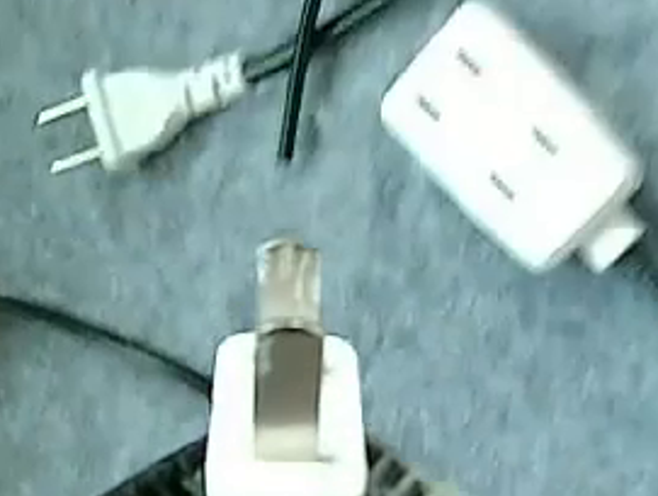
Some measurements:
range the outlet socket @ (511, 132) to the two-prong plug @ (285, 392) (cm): 11.3
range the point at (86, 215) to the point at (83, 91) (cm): 3.2
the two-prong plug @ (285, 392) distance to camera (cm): 11.8
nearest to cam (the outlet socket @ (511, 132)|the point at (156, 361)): outlet socket @ (511, 132)
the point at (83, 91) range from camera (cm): 26.4
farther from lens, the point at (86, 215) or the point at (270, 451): point at (86, 215)
